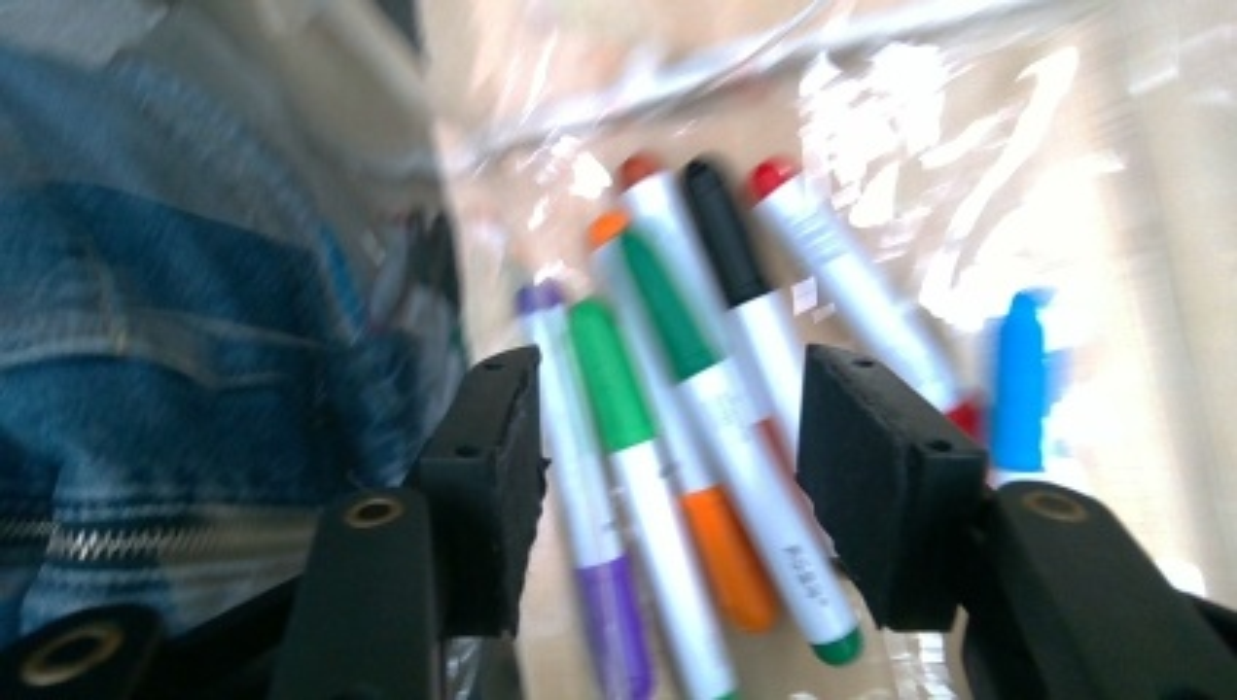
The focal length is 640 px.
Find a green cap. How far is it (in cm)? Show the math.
Position in the image: (617, 401)
Edge pixels: (583, 300), (631, 444)
Apparent size = √((631 - 583)² + (444 - 300)²) = 152 px
True size ≈ 4.6 cm
Distance = focal length × true size / apparent size = 640 × 4.6 / 152 = 19.4 cm
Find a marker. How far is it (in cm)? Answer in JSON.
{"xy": [593, 535], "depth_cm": 19.4}
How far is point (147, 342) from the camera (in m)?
0.176
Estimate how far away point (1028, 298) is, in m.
0.166
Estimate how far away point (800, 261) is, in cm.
19.3
